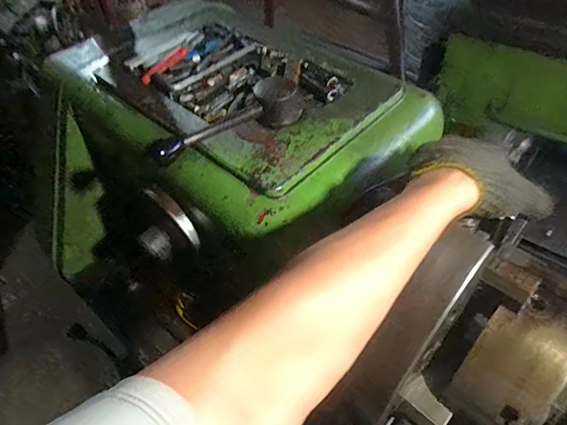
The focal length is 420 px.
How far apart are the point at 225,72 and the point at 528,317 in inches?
21.49

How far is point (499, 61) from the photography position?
1.358 m

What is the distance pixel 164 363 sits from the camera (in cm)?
24.4

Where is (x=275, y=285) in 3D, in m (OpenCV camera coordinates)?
(-0.005, 0.047, 0.270)

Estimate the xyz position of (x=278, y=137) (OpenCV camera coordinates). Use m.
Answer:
(-0.006, -0.100, 0.554)

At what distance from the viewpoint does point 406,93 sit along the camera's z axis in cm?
61.7

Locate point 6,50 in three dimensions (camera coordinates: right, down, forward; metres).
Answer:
(-1.328, -0.780, 2.102)

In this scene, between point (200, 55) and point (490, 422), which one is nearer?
point (490, 422)

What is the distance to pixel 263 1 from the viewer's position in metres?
2.169

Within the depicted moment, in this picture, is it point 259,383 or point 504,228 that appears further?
point 504,228

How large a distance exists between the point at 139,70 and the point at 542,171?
155.4 cm

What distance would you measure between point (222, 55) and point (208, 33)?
0.308 ft

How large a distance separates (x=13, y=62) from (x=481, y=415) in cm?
253.8

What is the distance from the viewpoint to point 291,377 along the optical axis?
255 mm

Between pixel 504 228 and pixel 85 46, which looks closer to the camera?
pixel 504 228

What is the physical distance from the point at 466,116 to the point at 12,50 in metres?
2.078

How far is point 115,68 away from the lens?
0.723m

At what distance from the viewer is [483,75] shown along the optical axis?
4.606 ft

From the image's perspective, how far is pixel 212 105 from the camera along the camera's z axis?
63.4 cm

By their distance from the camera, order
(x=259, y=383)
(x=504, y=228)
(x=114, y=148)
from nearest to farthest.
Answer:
1. (x=259, y=383)
2. (x=504, y=228)
3. (x=114, y=148)

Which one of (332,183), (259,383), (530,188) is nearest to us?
(259,383)

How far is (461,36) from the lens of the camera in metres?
1.390

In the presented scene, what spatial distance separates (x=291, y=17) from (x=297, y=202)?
2.047m
